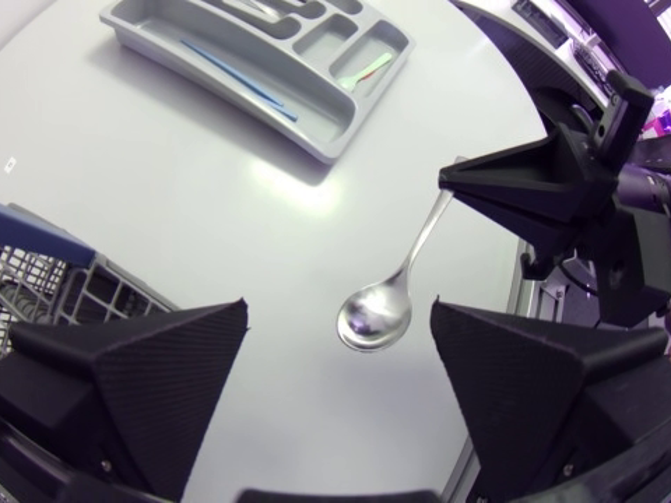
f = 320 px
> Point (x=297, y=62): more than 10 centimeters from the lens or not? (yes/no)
Yes
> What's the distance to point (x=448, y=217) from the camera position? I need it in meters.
0.362 meters
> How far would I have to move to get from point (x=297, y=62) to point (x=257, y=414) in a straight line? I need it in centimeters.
35.4 centimeters
